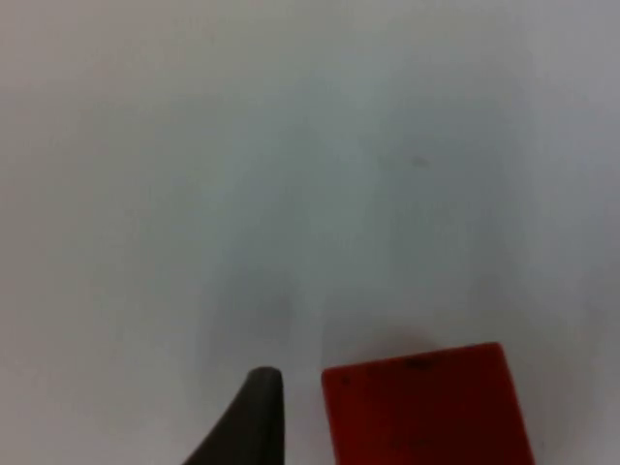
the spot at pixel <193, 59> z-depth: 23.4 centimetres
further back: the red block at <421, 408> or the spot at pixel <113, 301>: the spot at pixel <113, 301>
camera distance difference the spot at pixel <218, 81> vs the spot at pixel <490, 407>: 8.6 centimetres
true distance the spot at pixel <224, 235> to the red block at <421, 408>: 9.8 centimetres
